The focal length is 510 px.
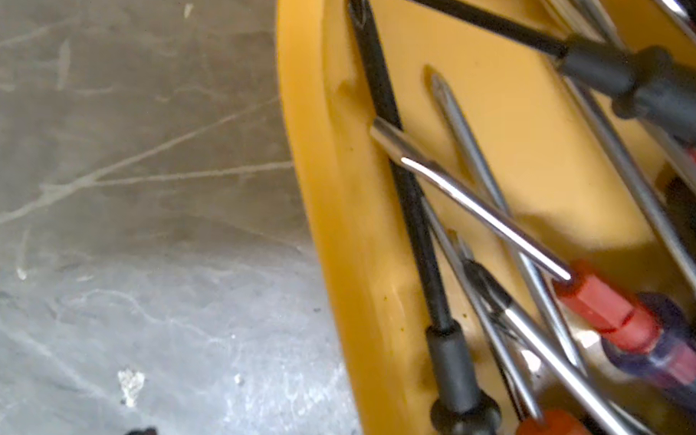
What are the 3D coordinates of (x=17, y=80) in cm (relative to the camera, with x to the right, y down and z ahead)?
(-7.9, -3.1, 11.2)

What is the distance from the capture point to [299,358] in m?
0.141

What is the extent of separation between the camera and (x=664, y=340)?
12.5 centimetres

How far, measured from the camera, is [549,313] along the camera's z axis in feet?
0.427

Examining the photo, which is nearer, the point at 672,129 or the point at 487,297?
the point at 672,129

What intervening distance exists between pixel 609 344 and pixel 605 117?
0.161ft

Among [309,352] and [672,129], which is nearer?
[672,129]

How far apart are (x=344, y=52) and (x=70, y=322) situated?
0.312ft

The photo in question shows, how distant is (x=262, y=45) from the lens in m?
0.119

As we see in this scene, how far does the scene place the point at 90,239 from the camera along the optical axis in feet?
0.408

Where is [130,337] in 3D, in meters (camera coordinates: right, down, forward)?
(-0.058, 0.029, 0.133)

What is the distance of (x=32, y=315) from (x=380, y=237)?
92 mm

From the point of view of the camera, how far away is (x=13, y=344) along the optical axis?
0.128m

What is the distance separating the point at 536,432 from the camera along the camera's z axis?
127mm

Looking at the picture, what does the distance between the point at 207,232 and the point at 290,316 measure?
0.031 metres

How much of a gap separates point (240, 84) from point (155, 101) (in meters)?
0.021

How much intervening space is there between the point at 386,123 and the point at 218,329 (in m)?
0.066

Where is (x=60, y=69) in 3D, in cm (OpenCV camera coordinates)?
(-6.9, -3.3, 11.3)

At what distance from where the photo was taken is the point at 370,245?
0.413ft

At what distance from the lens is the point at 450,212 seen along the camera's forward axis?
0.128 metres
